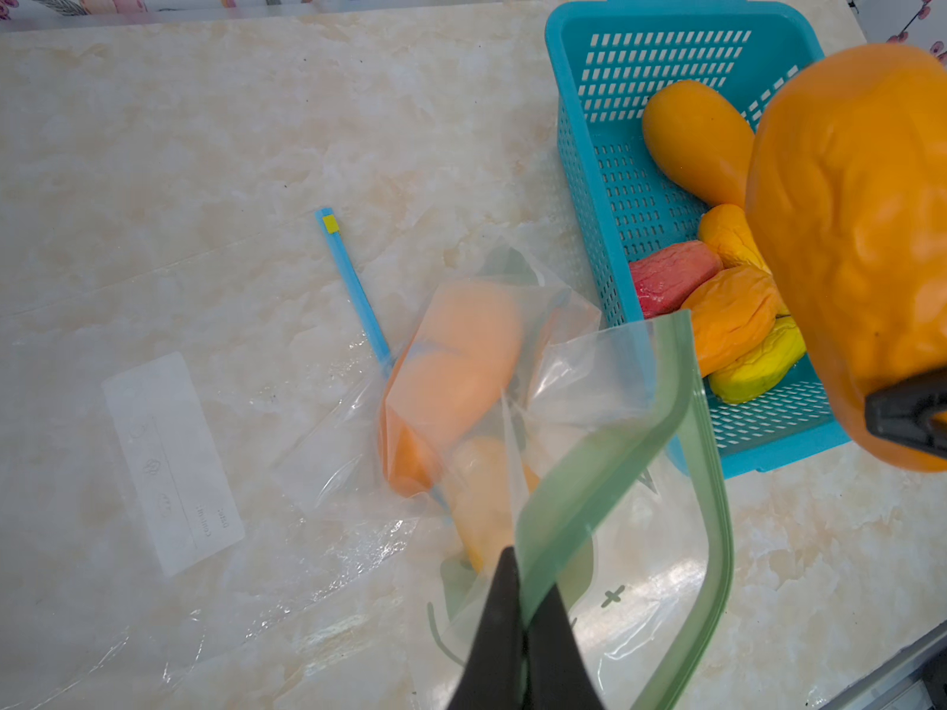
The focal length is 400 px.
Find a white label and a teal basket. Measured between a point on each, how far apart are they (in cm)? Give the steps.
White label: pixel (177, 471), depth: about 27.9 cm
Teal basket: pixel (622, 48), depth: about 34.0 cm
Gap in the image plane: about 45.8 cm
Depth gap = 34.0 - 27.9 = 6.1 cm
Distance = sqrt(gap in the image plane^2 + depth gap^2) = sqrt(45.8^2 + 6.1^2) = 46.2 cm
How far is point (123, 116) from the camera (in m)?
0.32
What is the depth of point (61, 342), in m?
0.28
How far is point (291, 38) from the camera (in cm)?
36.5
